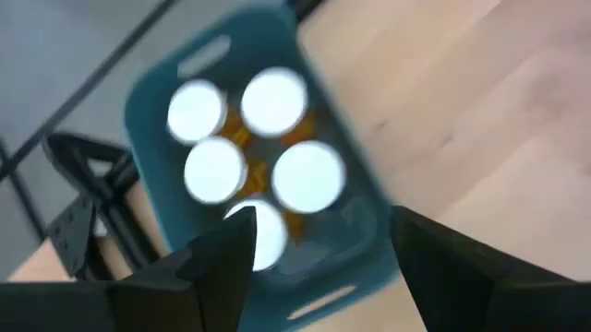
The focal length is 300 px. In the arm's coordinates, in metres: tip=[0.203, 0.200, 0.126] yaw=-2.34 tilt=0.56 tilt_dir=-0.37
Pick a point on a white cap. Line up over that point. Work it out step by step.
White cap: pixel (308, 175)
Where the gripper would land: (352, 219)
Error right in the image ≈ -0.021 m
Error up in the image ≈ 0.027 m
Image right, in the arm's axes = (cos(yaw), sin(yaw)) = (cos(-2.34), sin(-2.34)) = (-0.696, -0.718)
Image up, in the arm's axes = (-sin(yaw), cos(yaw)) = (0.718, -0.696)
Move = error right × image right + error up × image up = -0.021 × (-0.696, -0.718) + 0.027 × (0.718, -0.696) = (0.034, -0.004) m
Goal = tip + move = (0.203, 0.200) + (0.034, -0.004) = (0.237, 0.196) m
Length of the move = √(0.034² + (-0.004)²) = 0.034 m
Already lined up (within 0.02 m)? 0.034 ≥ 0.02, so no
